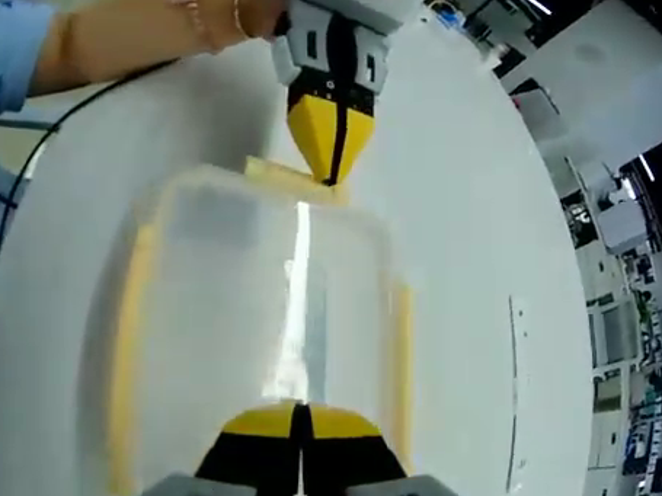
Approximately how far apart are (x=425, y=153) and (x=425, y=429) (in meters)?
0.347

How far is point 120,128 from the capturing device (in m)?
0.199

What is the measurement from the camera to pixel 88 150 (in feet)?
0.584

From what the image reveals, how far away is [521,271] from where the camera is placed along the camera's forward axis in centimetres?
45.2

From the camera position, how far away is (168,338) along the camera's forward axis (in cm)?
16.7

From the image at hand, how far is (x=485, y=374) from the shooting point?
1.017 ft

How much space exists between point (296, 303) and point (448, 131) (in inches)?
17.13

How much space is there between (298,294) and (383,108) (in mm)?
308

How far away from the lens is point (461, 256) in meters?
0.358

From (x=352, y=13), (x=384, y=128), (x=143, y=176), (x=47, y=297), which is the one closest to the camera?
(x=47, y=297)

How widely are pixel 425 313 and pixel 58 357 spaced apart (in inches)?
12.14

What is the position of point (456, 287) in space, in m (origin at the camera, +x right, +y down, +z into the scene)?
(0.144, 0.043, 0.330)

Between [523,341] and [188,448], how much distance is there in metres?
0.452

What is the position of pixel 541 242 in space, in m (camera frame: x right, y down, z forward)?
(0.477, -0.023, 0.571)

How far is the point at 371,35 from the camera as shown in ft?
0.595

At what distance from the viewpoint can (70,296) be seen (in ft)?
0.464

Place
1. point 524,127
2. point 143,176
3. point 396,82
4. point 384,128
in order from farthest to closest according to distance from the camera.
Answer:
point 524,127 > point 396,82 > point 384,128 > point 143,176

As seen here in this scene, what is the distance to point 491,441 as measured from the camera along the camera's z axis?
0.281 meters

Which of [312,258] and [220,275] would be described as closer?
[220,275]

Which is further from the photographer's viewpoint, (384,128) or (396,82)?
(396,82)

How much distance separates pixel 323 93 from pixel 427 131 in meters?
0.334

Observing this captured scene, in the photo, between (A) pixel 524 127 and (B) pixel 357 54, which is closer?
(B) pixel 357 54

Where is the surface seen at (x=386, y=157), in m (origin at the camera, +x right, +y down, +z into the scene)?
(0.067, -0.107, 0.351)
